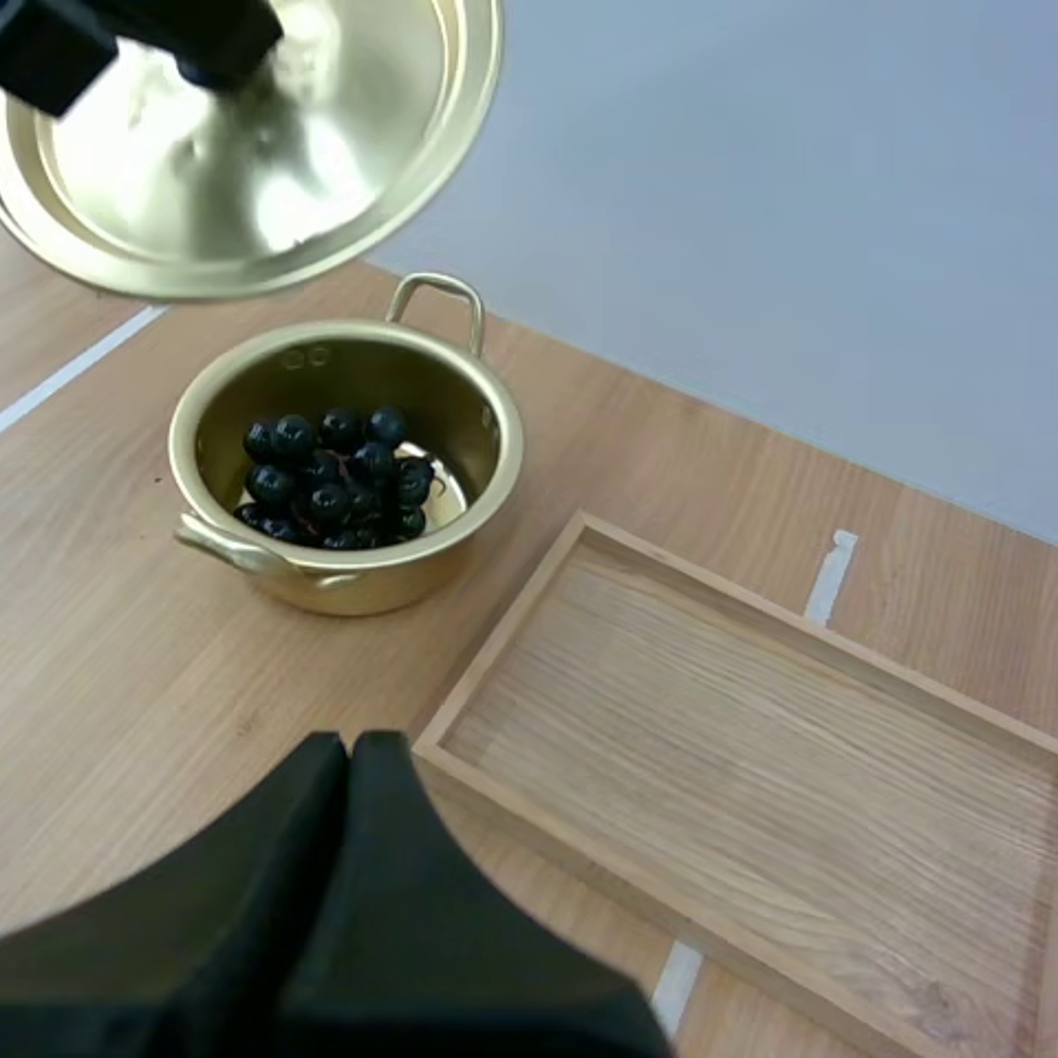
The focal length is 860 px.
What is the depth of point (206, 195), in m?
0.251
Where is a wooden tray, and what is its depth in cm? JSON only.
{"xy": [878, 847], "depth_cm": 35.4}
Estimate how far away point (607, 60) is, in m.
0.425
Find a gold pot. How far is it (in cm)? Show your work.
Position in the image: (305, 369)
Edge pixels: (293, 328), (405, 606)
Apparent span = √((405 − 293)² + (606 − 328)²) = 300 px
Actual span ≈ 15.6 cm
Distance from the camera = focal length × actual span ÷ apparent span = 860 × 15.6 ÷ 300 = 44.7 cm
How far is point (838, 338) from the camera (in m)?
0.461
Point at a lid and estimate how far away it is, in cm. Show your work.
Position in the image: (168, 188)
Edge pixels: (0, 215), (491, 90)
Apparent span = √((491 − 0)² + (215 − 90)²) = 507 px
Actual span ≈ 14.7 cm
Distance from the camera = focal length × actual span ÷ apparent span = 860 × 14.7 ÷ 507 = 24.9 cm
